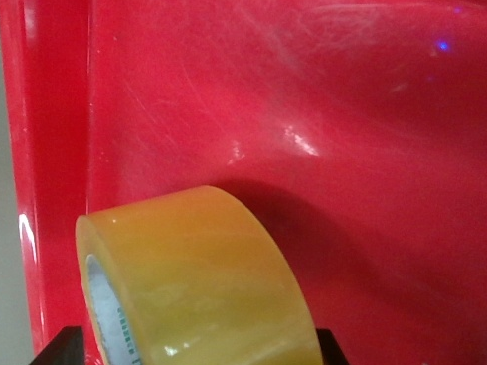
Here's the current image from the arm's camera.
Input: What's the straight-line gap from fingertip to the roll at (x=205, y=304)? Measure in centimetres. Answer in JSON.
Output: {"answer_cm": 5.7}
